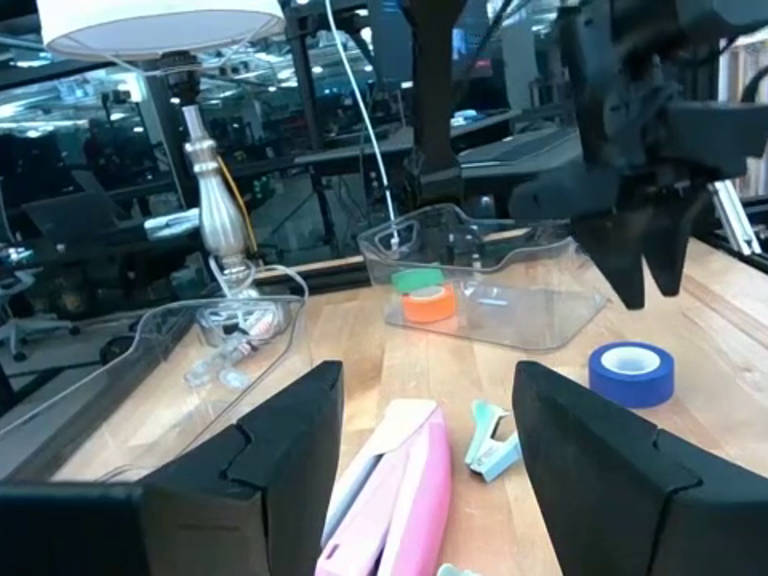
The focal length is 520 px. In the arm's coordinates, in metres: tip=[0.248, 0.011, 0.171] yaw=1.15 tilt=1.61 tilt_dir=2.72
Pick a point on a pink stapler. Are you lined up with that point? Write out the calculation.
Pink stapler: at (392, 480)
Spot straight below the gripper: below the image
Gap right in the image ≈ -0.029 m
Gap up in the image ≈ 0.168 m
Image right, in the arm's axes = (cos(yaw), sin(yaw)) = (cos(1.15), sin(1.15)) = (0.408, 0.913)
Image up, in the arm's axes = (-sin(yaw), cos(yaw)) = (-0.913, 0.408)
Move = gap right × image right + gap up × image up = -0.029 × (0.408, 0.913) + 0.168 × (-0.913, 0.408) = (-0.165, 0.042) m
Target = tip + move = (0.248, 0.011) + (-0.165, 0.042) = (0.083, 0.053) m
Distance to move = √((-0.165)² + 0.042²) = 0.170 m
Lined up (within 0.02 m)? 0.170 ≥ 0.02, so no
